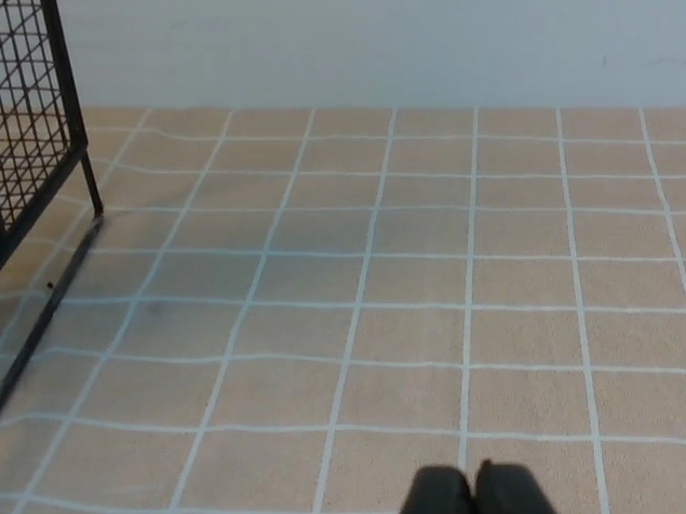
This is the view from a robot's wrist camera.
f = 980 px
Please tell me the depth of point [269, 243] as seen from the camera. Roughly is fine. It's 0.48 m away.
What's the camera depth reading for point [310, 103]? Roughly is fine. Estimated at 0.59 m.
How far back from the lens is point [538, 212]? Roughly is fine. Somewhere near 0.48 m.
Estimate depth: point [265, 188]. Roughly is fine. Somewhere near 0.52 m.
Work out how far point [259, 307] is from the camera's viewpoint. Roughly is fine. Somewhere near 0.43 m.
